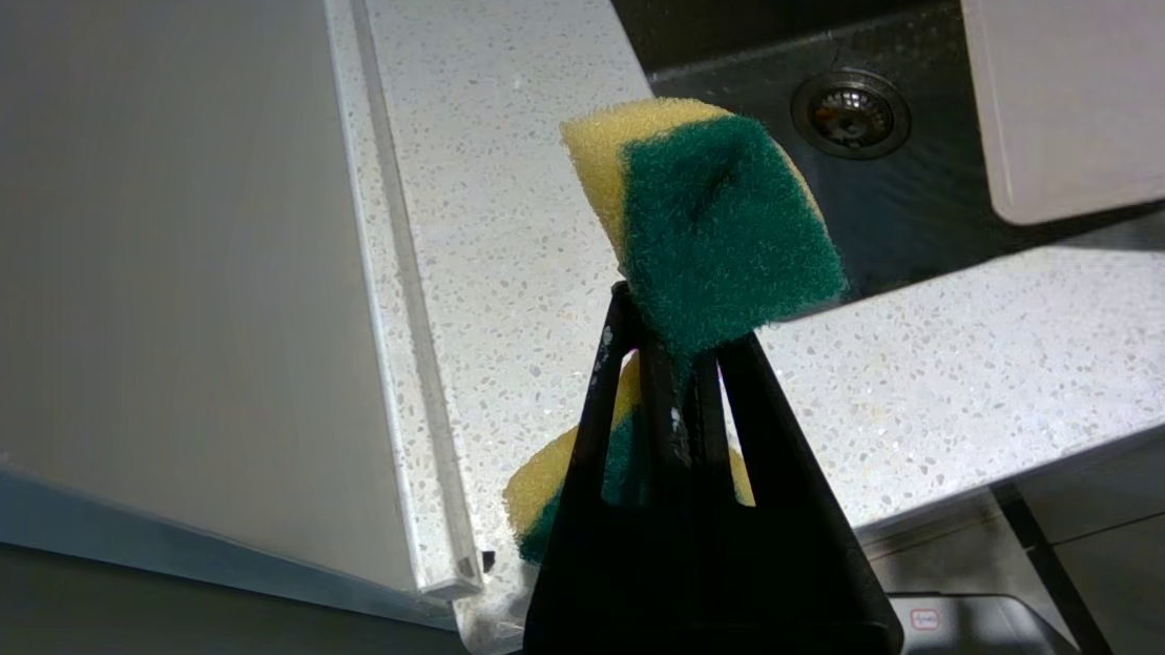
I need the width of the drain at pixel (850, 110).
Answer: Around 11.8 centimeters across.
